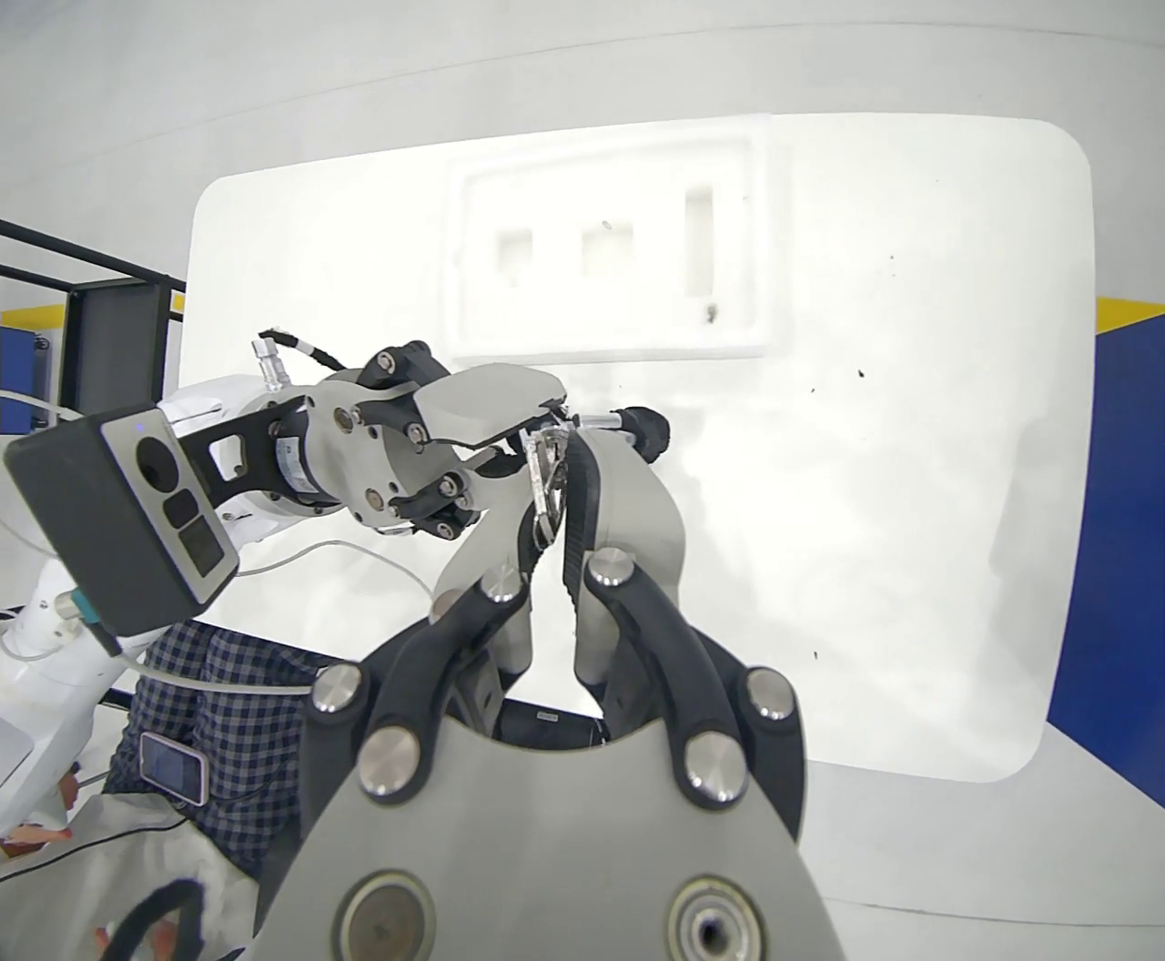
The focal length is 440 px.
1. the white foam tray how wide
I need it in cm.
31.8
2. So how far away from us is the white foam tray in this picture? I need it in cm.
40.0
